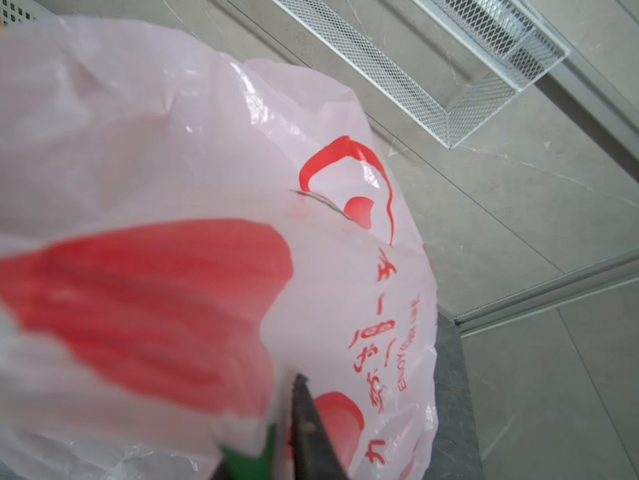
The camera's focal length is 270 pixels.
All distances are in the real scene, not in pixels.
**Tell me the distance between pixel (393, 237) and pixel (415, 25). Round it. Don't use digits.**
thirty-five centimetres

**Camera distance of pixel (491, 285)? Round it. Don't use digits.**
sixty-seven centimetres

**For this photo, is pixel (393, 237) or pixel (558, 309) closer to the camera?**
pixel (393, 237)

